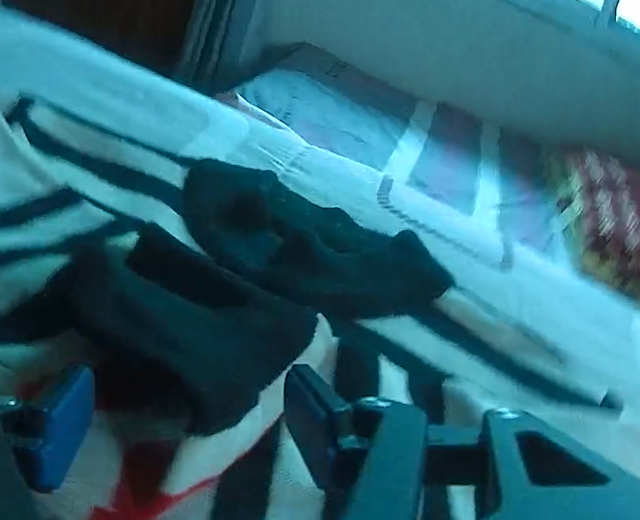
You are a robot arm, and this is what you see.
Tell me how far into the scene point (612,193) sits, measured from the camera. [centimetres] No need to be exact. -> 126cm
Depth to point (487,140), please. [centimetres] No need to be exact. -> 165cm
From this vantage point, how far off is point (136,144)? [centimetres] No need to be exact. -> 35cm
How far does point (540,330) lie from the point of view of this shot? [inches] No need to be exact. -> 14in
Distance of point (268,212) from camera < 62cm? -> Yep
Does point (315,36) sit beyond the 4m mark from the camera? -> Nope
